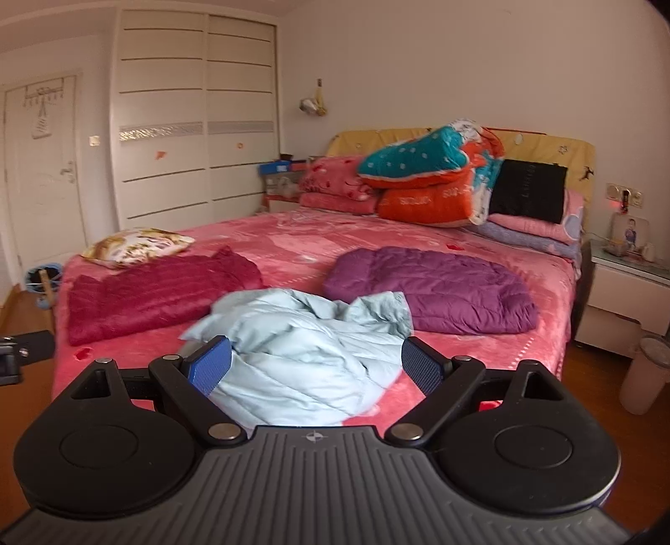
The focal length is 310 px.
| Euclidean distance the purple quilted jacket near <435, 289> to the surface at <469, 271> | 0.13 meters |
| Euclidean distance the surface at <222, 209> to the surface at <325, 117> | 1.21 meters |
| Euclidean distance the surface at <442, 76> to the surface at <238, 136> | 1.81 meters |
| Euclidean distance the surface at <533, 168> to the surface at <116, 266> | 1.75 meters |
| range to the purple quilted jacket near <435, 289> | 0.64 meters |
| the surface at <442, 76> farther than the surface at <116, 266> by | 0.71 meters |
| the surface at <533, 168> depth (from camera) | 1.14 meters |
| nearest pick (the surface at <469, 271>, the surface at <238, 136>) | the surface at <469, 271> |
